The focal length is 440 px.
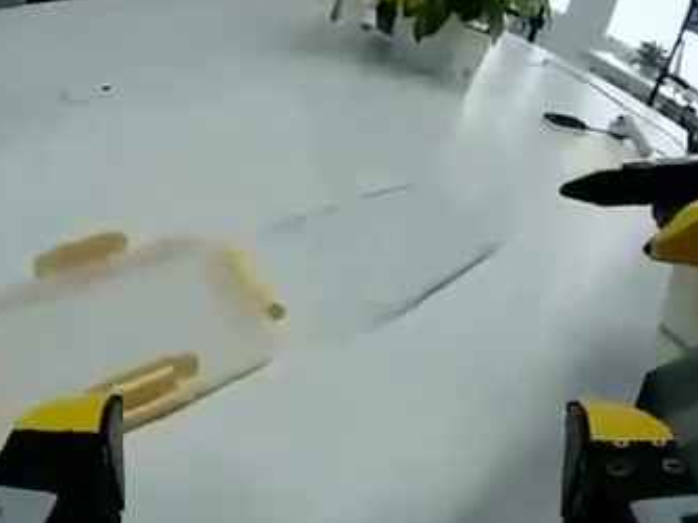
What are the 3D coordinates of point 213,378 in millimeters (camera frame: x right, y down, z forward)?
(-71, 63, 221)

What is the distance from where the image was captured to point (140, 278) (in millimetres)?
256

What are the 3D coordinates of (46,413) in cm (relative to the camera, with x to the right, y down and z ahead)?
(-7.1, 3.9, 8.3)

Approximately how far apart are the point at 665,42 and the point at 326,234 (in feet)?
19.077

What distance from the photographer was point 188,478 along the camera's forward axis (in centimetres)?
17.9

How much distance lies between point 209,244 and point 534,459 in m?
0.250

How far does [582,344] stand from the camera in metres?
0.308

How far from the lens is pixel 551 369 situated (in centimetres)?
28.3

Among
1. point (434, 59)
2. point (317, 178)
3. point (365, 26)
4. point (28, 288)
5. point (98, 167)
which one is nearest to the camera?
point (28, 288)

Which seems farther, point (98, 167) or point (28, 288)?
point (98, 167)

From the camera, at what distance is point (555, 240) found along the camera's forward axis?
16.34 inches

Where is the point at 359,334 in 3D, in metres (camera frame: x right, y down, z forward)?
(0.006, 0.045, 0.272)

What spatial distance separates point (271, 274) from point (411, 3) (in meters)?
0.572

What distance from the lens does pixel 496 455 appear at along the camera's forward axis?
0.741 ft

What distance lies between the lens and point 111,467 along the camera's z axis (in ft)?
0.260

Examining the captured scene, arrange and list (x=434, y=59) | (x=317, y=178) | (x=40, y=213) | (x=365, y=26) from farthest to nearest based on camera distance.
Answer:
(x=365, y=26), (x=434, y=59), (x=317, y=178), (x=40, y=213)

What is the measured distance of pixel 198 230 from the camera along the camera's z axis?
0.303 metres

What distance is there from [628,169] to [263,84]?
45.0 cm

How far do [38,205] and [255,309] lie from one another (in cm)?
19.1

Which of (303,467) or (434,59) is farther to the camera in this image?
(434,59)

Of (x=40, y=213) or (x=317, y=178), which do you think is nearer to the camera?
(x=40, y=213)

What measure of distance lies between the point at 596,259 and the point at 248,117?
1.313 ft

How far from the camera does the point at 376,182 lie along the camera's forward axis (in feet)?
1.354
